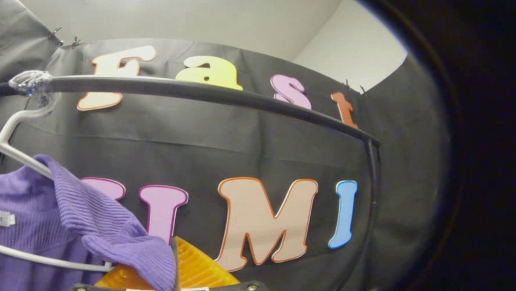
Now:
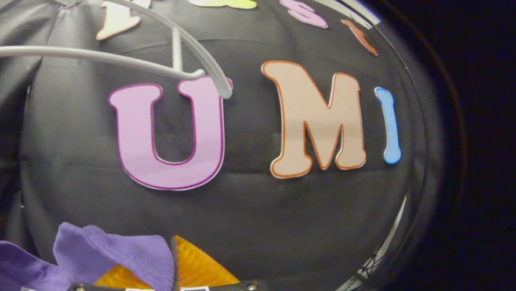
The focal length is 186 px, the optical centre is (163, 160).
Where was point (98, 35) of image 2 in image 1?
[79, 105]
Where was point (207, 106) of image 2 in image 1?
[161, 214]
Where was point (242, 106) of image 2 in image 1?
[193, 216]
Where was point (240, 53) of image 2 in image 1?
[204, 163]
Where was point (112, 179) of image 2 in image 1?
hidden
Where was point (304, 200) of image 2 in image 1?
hidden
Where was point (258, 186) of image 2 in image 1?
hidden
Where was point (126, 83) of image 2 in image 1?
[93, 173]
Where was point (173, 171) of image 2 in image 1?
hidden
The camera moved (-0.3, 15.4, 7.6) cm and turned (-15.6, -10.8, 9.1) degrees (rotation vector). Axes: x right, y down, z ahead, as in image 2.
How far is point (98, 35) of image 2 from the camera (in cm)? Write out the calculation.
In image 1: (79, 105)
Lens distortion: too large to triangulate
Depth ≈ 47.0 cm
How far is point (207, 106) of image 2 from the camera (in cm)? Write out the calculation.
In image 1: (161, 214)
Lens distortion: too large to triangulate
Depth ≈ 38.0 cm
